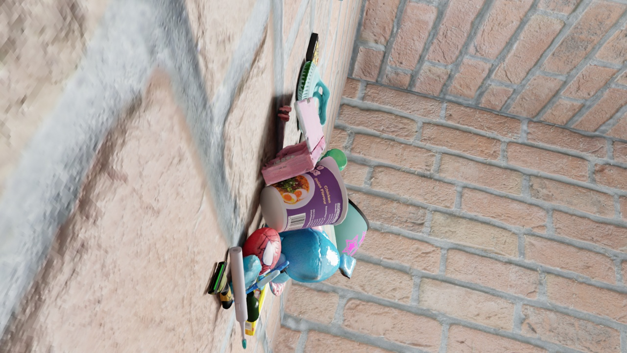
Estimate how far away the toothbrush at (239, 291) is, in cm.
68.2
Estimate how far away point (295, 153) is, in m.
0.768
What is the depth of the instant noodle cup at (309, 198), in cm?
80.3
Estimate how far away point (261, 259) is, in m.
0.707
